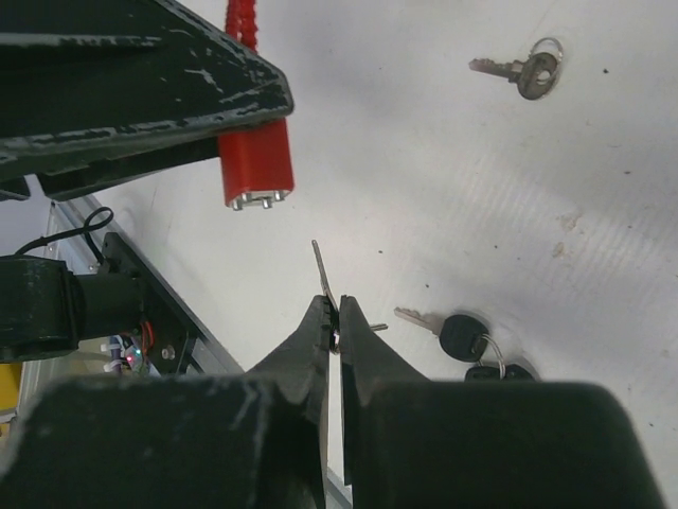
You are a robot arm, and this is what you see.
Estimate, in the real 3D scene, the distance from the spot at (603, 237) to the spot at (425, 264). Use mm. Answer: 83
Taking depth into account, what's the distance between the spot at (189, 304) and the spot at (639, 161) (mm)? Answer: 338
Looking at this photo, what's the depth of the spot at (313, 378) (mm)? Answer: 78
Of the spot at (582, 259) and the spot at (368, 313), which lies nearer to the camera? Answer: spot at (582, 259)
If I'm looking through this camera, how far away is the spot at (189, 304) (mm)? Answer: 369
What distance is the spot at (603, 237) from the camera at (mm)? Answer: 170
